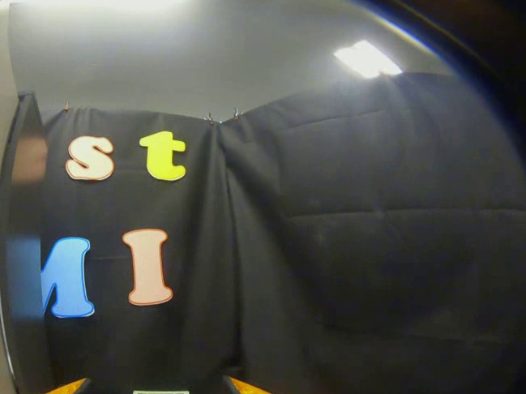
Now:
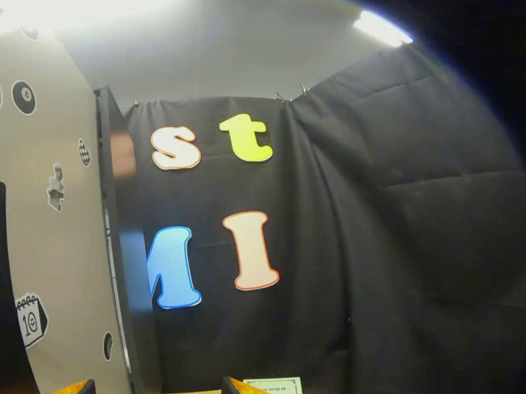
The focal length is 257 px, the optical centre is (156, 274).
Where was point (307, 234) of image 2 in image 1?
[204, 255]
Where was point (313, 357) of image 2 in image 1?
[203, 372]
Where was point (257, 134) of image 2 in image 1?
[174, 153]
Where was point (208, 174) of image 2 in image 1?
[117, 188]
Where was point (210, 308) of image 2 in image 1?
[102, 320]
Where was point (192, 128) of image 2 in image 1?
[112, 140]
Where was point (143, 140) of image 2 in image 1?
[60, 147]
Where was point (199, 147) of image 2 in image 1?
[114, 160]
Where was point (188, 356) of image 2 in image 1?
[80, 366]
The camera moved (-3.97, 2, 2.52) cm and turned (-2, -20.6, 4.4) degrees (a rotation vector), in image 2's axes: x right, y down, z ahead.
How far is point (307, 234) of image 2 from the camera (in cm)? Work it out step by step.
Match in image 1: (204, 255)
Lens distortion: too large to triangulate
Depth by eye ≈ 74.9 cm
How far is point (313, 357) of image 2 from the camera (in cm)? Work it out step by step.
Match in image 1: (203, 372)
Lens distortion: too large to triangulate
Depth by eye ≈ 71.8 cm
